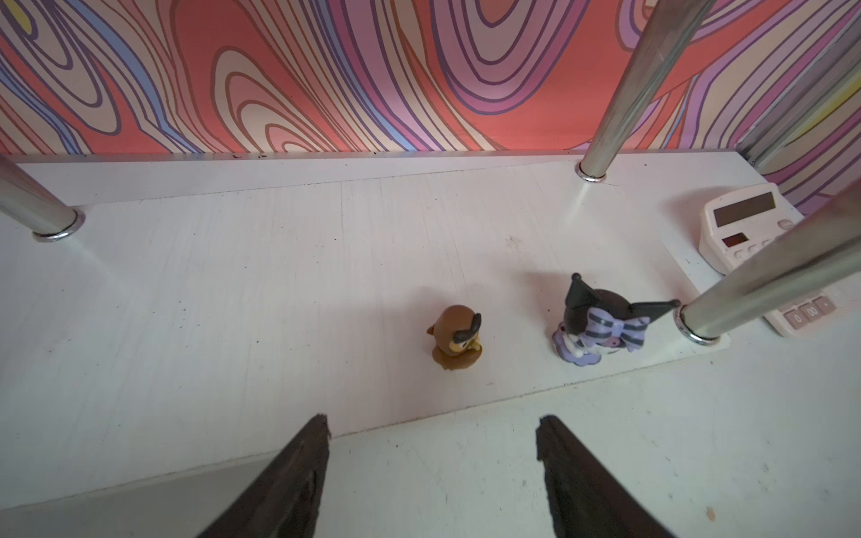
**Question:** Say the depth of the brown figurine at (455, 327). Report lengths in inches. Just the number.
**Answer:** 6.3

**Question:** Would the gripper have to move left or right to meet the brown figurine at (455, 327)?
**Answer:** right

